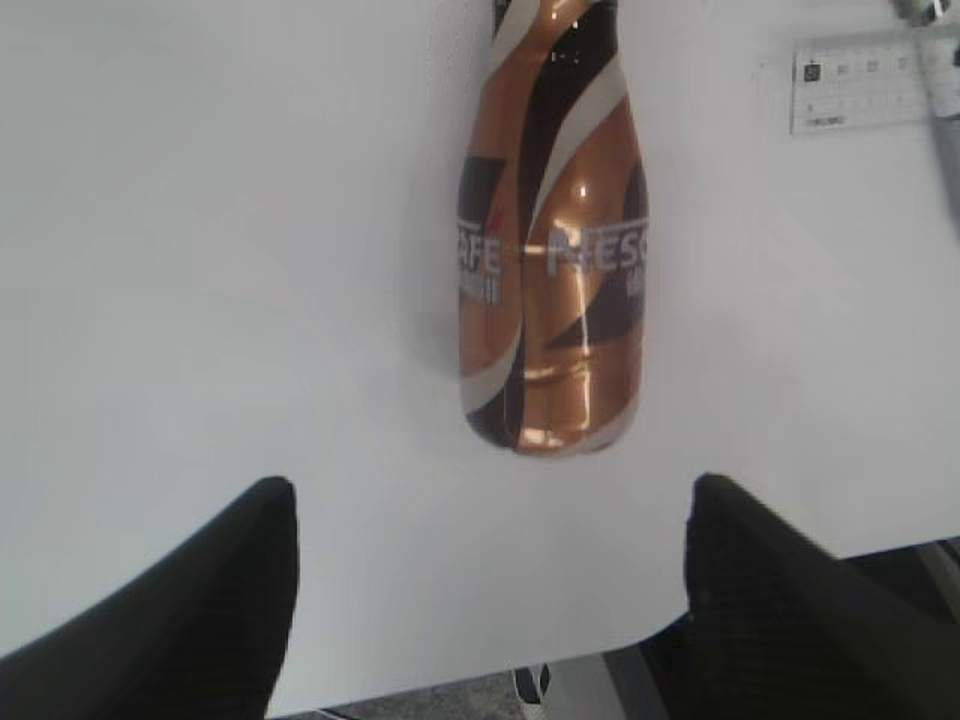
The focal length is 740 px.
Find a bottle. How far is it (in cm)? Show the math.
Location: (551, 213)
Edge pixels: (458, 228), (645, 228)
Size in the image = 645 − 458 = 187 px
Real size ≈ 5.4 cm
Distance = focal length × real size ÷ size in the image = 740 × 5.4 ÷ 187 = 21.4 cm
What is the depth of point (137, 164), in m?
0.234
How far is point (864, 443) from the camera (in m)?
0.293
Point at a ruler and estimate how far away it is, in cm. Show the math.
Location: (881, 78)
Edge pixels: (870, 35), (880, 124)
Size in the image = √((880 − 870)² + (124 − 35)²) = 90 px
Real size ≈ 2.9 cm
Distance = focal length × real size ÷ size in the image = 740 × 2.9 ÷ 90 = 23.8 cm
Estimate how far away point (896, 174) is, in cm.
25.6
